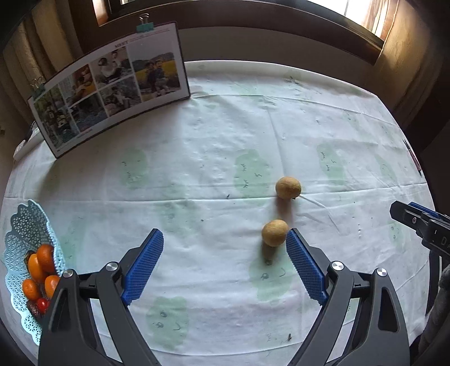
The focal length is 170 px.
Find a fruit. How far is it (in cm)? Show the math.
Position in the image: (274, 231)
Edges: (270, 246), (278, 219)
Apparent size = √((278 - 270)² + (246 - 219)²) = 28 px
Actual size ≈ 2.7 cm
Depth = focal length · actual size / apparent size = 170 · 2.7 / 28 = 16.4 cm
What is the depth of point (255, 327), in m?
0.128
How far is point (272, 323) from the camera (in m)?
0.129
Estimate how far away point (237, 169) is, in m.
0.208
